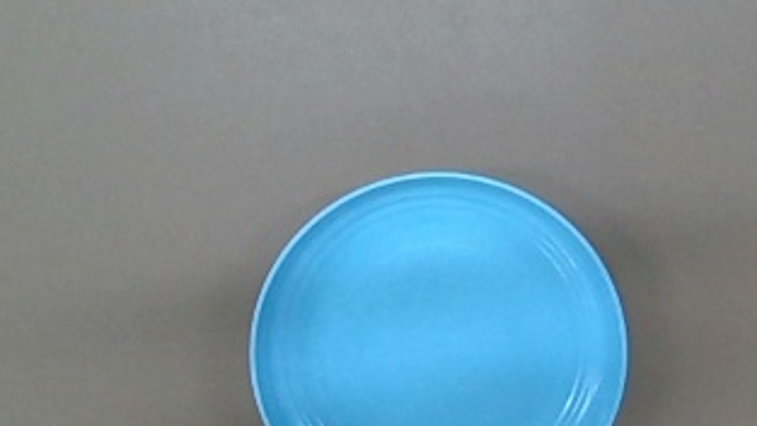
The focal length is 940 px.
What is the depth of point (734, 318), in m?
0.516
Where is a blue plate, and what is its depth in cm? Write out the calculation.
Pixel: (443, 342)
Opposite edges: (252, 354), (625, 354)
Span in the image = 625 - 252 = 373 px
Actual span ≈ 19.6 cm
Distance from the camera = focal length * actual span / span in the image = 940 * 19.6 / 373 = 49.4 cm
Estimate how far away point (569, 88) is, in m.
0.491
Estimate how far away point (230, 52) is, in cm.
48.5
